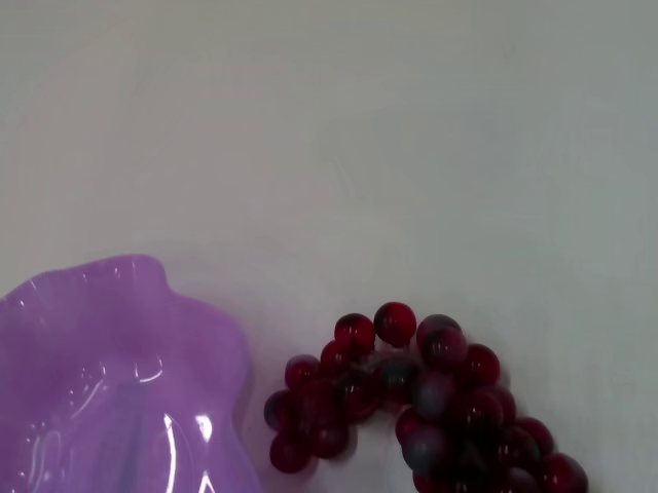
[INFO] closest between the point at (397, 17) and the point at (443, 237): the point at (443, 237)
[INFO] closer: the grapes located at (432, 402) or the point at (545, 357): the grapes located at (432, 402)
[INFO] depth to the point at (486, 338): 28 cm
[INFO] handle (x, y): handle not visible
